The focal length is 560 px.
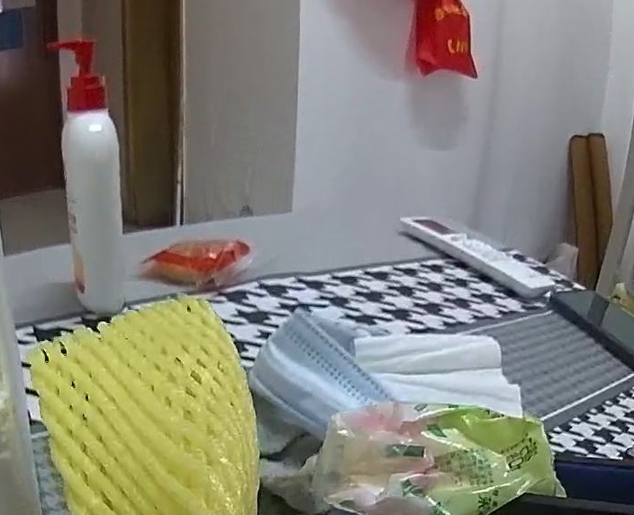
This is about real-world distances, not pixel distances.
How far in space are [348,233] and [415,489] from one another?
0.471m

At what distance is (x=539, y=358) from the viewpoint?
39.8cm

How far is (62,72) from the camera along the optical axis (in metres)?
3.366

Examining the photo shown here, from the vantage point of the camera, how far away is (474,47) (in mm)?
1722

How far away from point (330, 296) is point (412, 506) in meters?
0.307

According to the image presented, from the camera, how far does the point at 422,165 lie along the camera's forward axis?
69.43 inches

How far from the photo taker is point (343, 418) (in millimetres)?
164

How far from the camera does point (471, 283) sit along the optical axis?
0.520m

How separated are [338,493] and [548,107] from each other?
2.212 m

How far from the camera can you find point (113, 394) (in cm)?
15.4

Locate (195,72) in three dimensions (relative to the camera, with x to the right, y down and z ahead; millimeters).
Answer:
(-408, -705, 1964)

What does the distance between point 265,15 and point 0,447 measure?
1567 millimetres

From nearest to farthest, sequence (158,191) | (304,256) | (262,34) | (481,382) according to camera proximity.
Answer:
1. (481,382)
2. (304,256)
3. (262,34)
4. (158,191)

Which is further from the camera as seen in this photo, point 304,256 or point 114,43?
point 114,43

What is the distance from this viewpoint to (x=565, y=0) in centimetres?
190.7

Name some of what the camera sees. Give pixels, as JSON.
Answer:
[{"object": "yellow foam net sleeve", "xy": [151, 421]}]

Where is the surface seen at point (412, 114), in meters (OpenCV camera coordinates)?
(0.306, -0.448, 1.672)

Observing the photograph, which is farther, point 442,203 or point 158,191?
point 158,191
